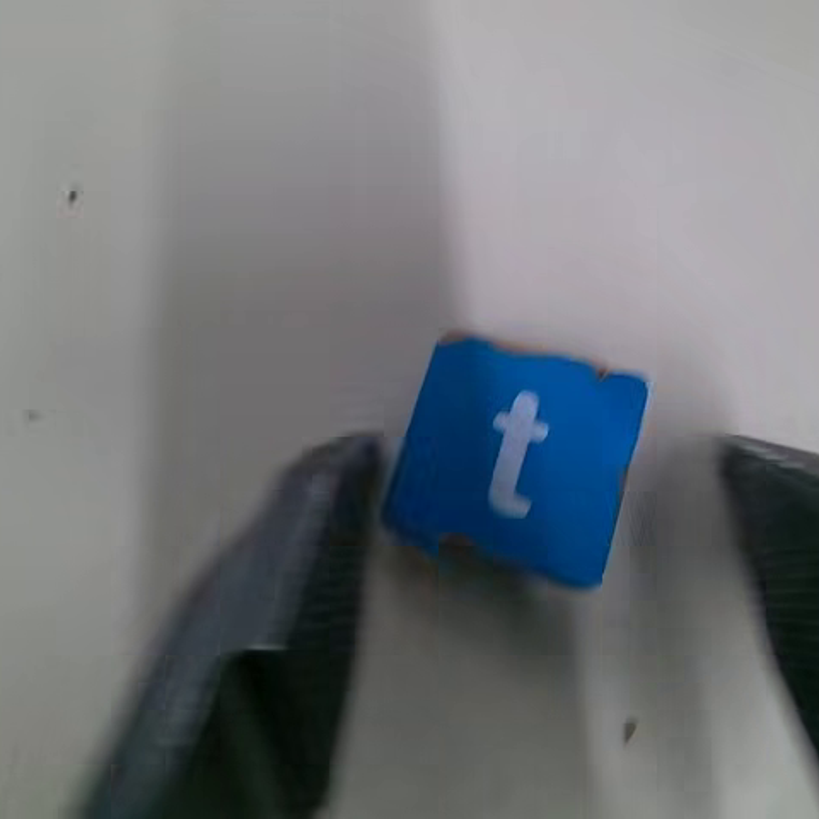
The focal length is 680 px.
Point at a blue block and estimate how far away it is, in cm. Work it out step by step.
Location: (519, 442)
Edge pixels: (408, 432), (621, 485)
Apparent span = sqrt((621 - 408)^2 + (485 - 432)^2) = 219 px
Physical span: about 3.2 cm
Depth = focal length * physical span / apparent span = 680 * 3.2 / 219 = 9.9 cm
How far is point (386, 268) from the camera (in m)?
0.123
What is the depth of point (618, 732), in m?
0.098
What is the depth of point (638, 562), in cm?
10.5
